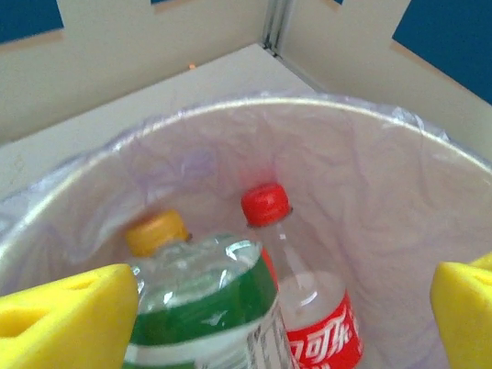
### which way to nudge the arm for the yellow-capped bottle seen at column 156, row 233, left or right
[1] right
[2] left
2

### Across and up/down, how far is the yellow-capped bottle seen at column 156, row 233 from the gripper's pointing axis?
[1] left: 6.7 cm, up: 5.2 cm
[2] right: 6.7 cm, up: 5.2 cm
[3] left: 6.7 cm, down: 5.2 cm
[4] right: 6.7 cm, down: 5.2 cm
3

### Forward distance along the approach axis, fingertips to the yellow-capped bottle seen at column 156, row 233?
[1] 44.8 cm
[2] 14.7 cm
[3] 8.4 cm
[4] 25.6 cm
3

